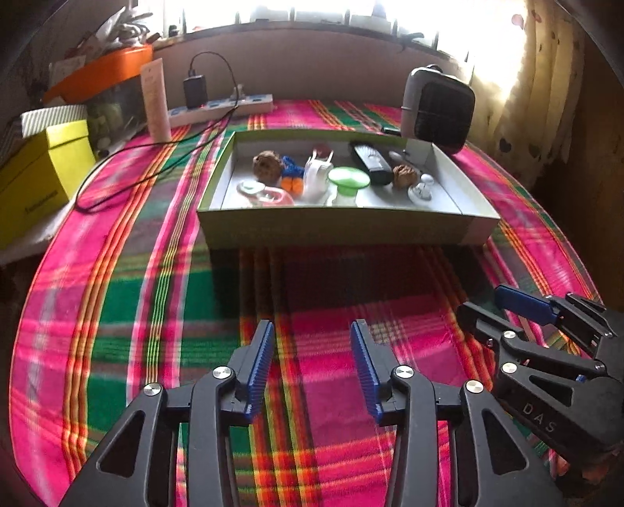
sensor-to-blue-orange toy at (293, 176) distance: 202 mm
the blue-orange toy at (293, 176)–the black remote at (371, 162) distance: 79 mm
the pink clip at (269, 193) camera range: 174 mm
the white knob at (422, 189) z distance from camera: 201 mm
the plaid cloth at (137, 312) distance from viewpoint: 129 mm
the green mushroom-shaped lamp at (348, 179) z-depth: 174 mm
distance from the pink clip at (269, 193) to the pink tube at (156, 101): 285 mm
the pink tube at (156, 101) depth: 241 mm
